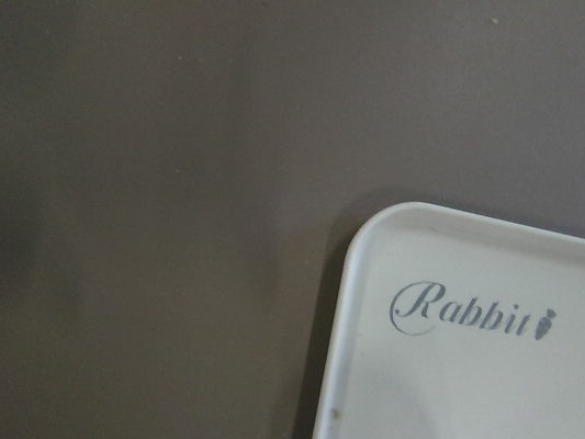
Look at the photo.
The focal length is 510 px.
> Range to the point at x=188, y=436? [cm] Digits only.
23.3
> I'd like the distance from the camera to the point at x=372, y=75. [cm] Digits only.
25.8
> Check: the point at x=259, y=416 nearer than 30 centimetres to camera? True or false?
True.
